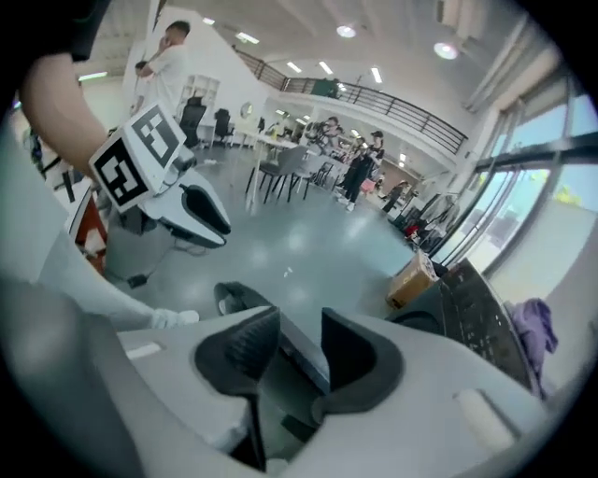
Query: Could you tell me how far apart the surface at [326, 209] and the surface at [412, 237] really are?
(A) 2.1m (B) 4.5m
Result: A
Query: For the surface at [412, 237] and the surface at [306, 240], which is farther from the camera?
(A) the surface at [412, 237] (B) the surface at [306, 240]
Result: A
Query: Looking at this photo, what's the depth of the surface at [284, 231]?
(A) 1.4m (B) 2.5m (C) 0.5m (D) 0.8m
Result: A
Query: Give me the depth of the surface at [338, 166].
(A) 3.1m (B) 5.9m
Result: A
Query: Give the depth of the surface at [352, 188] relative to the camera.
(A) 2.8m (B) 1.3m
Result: A
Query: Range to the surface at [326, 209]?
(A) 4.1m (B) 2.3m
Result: B
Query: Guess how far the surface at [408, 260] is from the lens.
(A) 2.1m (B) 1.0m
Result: A
